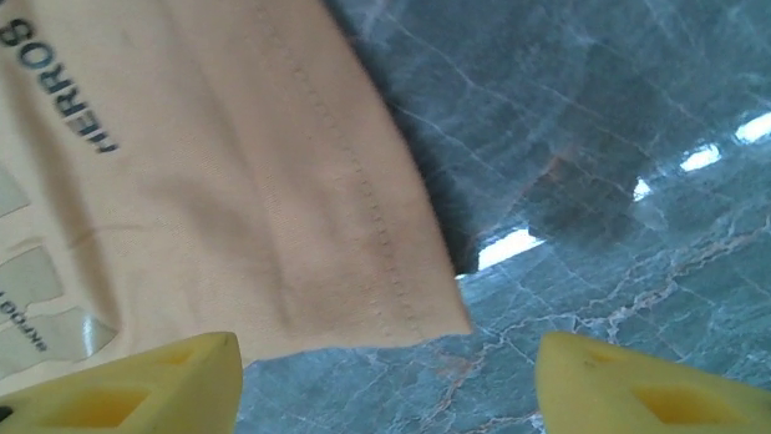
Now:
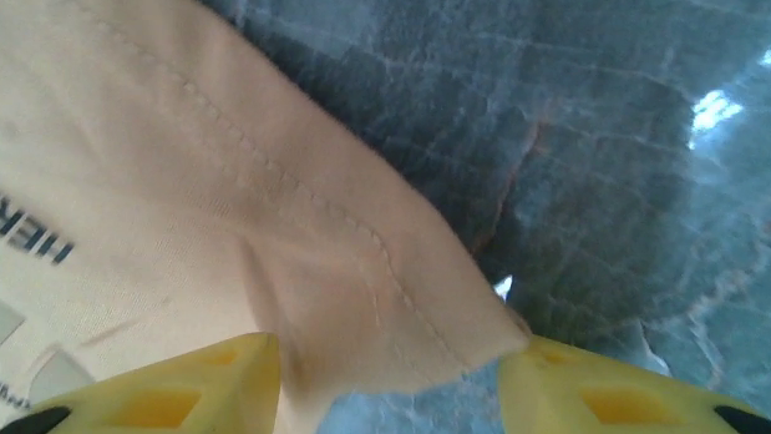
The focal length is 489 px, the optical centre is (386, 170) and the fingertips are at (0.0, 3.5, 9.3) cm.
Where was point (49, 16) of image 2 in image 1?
out of view
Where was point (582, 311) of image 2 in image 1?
[538, 299]
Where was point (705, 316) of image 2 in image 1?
[619, 321]
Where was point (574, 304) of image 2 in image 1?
[534, 293]
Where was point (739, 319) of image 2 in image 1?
[640, 328]
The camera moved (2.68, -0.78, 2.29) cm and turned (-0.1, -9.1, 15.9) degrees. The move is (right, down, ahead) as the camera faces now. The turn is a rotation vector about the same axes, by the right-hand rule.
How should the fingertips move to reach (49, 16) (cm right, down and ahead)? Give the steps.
Match in image 1: out of view, so can't triangulate
Depth by eye: about 7.8 cm
Right of the camera = (x - centre x) * depth / focal length = (49 - 386) * 7.8 / 489 = -5.4 cm
Down from the camera = (y - centre y) * depth / focal length = (16 - 170) * 7.8 / 489 = -2.5 cm
Offset = (right, down, depth) - fingertips = (-5.4, -2.5, 7.8) - (0.0, 3.5, 9.3) = (-5.4, -6.0, -1.5) cm
Would closing now pinch that exact spot? no
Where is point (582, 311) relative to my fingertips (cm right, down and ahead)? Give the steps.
Match in image 1: (538, 299)
Lens distortion: small
With the camera's turn undone = (538, 299) rotated by (0.1, 9.1, -15.9) degrees = (660, 246)
Shift in x = 660 - 582 = 78 px
Pixels from centre = 660 - 386 = 274 px
Depth = (focal length * move right - pixels from centre * move ahead) / shift = (489 * 2.68 - 274 * 2.29) / 78 = (1310.52 - 627.46) / 78 = 683.06 / 78 = 8.8 cm
Right of the camera = (x - centre x) * depth / focal length = (582 - 386) * 8.8 / 489 = 3.5 cm
Down from the camera = (y - centre y) * depth / focal length = (311 - 170) * 8.8 / 489 = 2.5 cm
Offset = (right, down, depth) - fingertips = (3.5, 2.5, 8.8) - (0.0, 3.5, 9.3) = (3.5, -1.0, -0.5) cm
Would closing now pinch that exact spot? maybe
